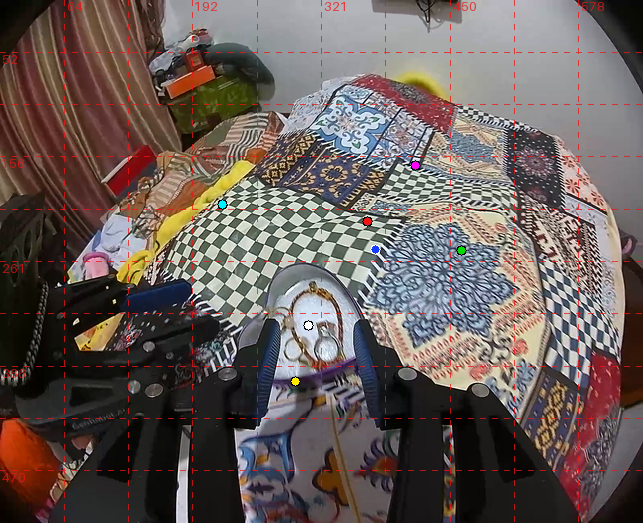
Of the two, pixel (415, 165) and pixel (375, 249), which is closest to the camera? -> pixel (375, 249)
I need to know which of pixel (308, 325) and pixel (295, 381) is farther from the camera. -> pixel (308, 325)
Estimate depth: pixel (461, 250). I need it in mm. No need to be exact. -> 211 mm
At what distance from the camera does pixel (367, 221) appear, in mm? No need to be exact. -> 270 mm
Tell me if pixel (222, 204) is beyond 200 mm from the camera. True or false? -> true
